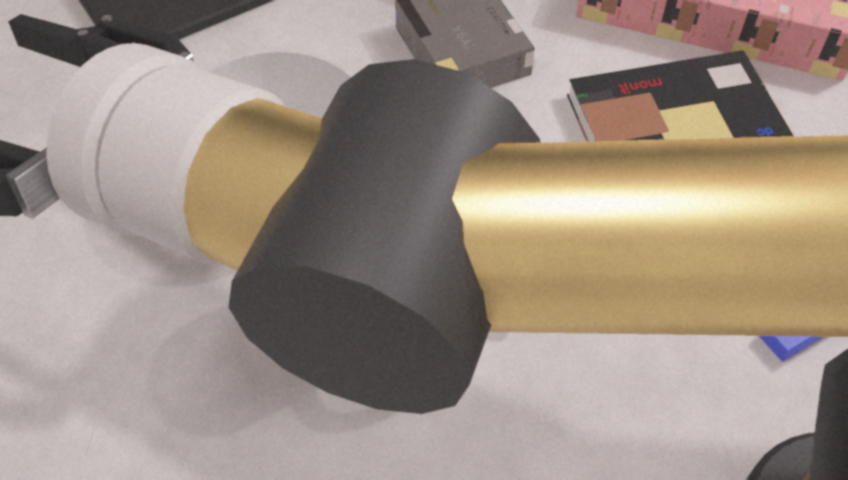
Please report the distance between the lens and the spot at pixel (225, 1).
Roughly 30.7 in
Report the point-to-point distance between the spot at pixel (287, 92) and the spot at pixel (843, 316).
Roughly 19.1 in
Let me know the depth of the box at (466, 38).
Roughly 28.7 in
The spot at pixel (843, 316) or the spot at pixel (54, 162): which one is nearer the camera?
The spot at pixel (843, 316)
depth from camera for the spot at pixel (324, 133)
Roughly 13.3 in
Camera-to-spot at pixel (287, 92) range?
Roughly 27.8 in
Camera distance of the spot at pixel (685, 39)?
Roughly 30.2 in
